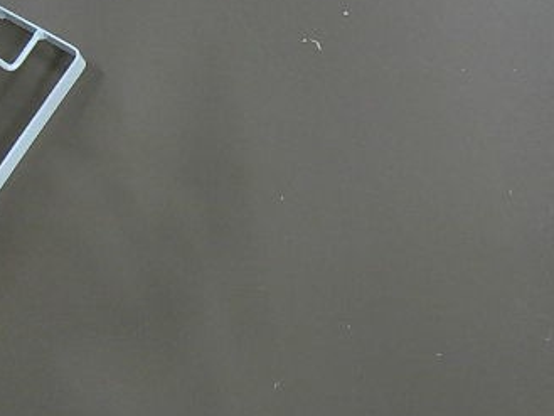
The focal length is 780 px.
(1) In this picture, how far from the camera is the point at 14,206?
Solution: It's about 42.5cm away.
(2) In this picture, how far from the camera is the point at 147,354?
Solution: 40.9cm, roughly.
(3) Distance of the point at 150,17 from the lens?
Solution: The depth is 44.6cm.
